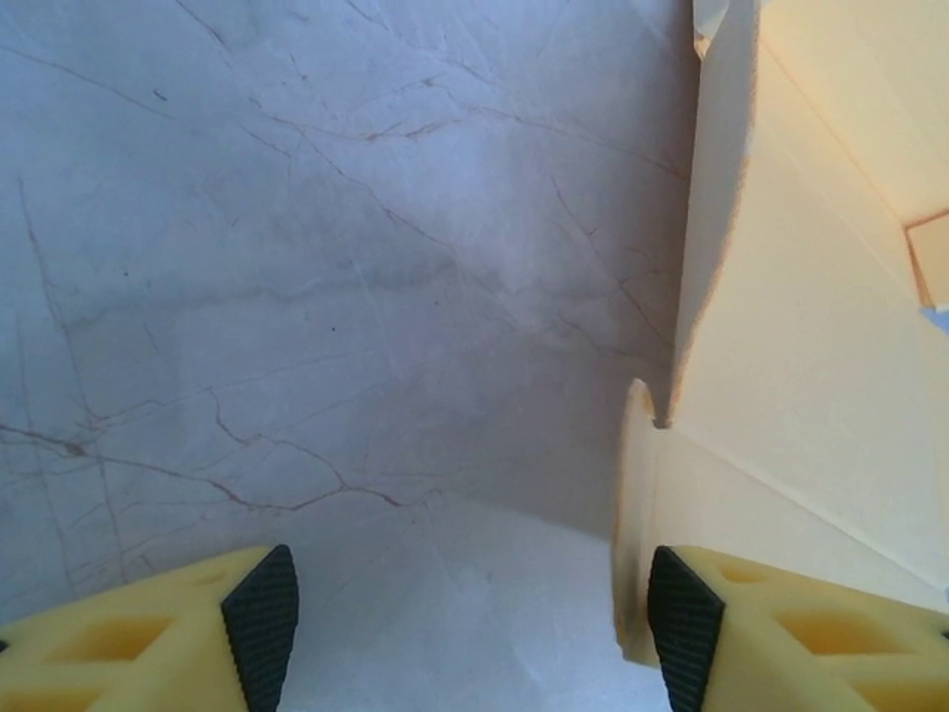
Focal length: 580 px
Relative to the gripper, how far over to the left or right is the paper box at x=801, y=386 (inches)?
I'd say 4.0 in to the right.
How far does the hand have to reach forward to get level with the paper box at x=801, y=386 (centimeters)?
Around 8.5 cm forward.
